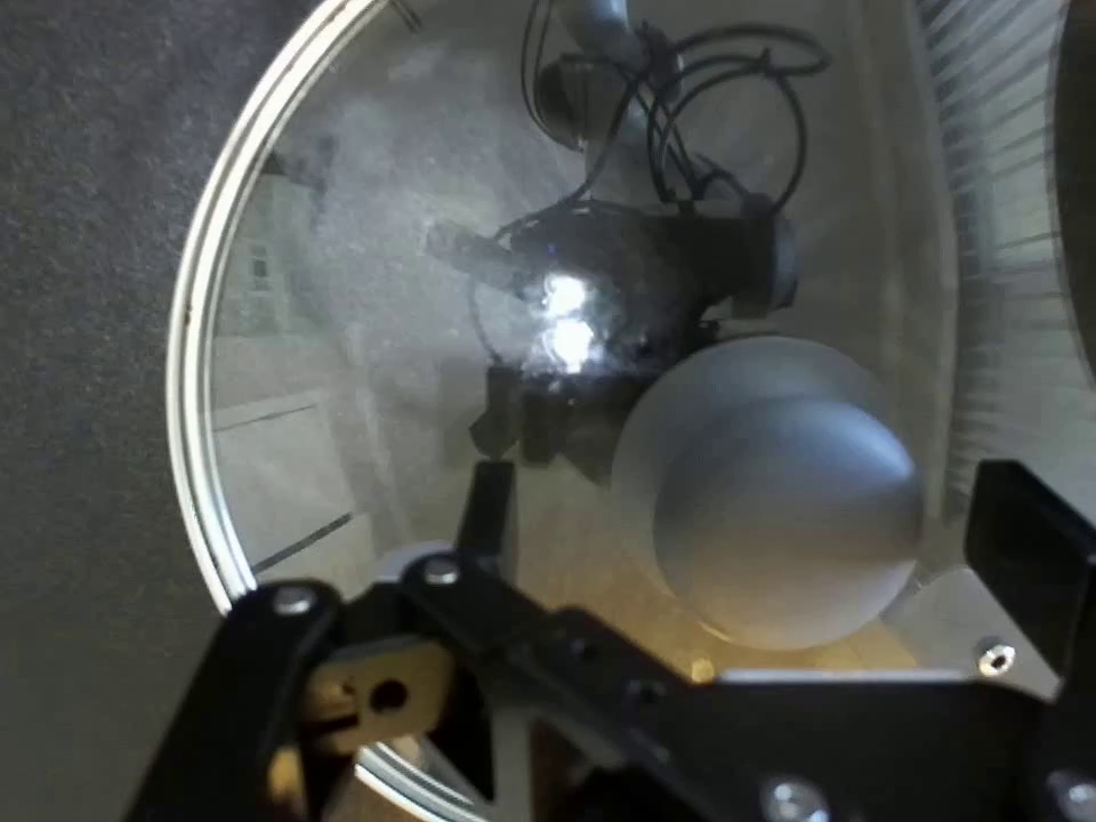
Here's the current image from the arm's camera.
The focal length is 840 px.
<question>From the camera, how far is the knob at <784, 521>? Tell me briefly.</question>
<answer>Around 15.4 centimetres.</answer>
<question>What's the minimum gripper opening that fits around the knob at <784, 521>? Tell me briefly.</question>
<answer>Roughly 4.9 centimetres.</answer>
